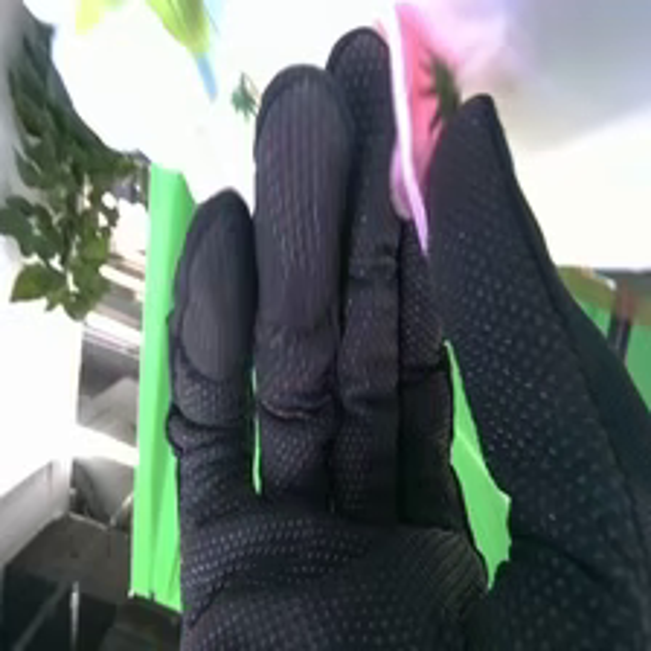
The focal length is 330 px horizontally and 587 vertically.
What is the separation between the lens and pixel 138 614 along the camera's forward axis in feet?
8.406

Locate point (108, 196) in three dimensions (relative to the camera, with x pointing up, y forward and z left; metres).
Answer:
(0.603, 2.741, 1.848)

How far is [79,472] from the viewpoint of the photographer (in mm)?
3416

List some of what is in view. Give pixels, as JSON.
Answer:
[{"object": "pink bloom", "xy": [417, 129]}]

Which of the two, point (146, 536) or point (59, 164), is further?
point (59, 164)

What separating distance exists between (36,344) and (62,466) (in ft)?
3.078

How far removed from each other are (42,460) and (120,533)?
0.781 metres

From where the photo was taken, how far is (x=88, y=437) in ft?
11.109

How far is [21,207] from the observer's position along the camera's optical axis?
7.467 ft

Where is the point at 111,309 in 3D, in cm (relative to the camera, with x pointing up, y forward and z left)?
(10.1, 422.7, 281.0)

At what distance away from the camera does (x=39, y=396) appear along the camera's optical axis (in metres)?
2.823

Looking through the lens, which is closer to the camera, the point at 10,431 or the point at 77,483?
the point at 10,431

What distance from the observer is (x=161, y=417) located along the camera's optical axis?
1299mm

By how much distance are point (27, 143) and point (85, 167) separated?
31.7 cm

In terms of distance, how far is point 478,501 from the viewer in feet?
4.118

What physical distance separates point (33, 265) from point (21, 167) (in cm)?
40.4

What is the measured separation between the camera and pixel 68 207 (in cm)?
244.7

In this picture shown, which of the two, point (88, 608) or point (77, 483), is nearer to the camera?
point (88, 608)
